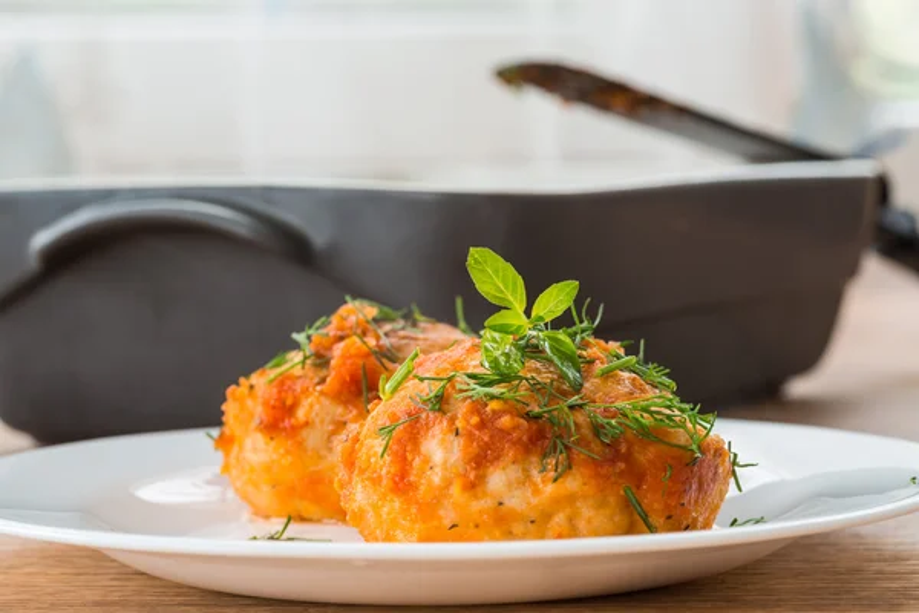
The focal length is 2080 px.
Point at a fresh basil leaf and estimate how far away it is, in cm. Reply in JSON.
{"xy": [497, 279], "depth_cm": 44.3}
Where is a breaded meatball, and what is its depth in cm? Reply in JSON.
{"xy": [521, 462], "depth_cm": 41.8}
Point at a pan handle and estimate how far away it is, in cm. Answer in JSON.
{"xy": [164, 216], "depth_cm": 63.0}
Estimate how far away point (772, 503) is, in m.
0.482
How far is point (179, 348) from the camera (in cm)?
64.6
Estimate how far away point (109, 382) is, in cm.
65.3
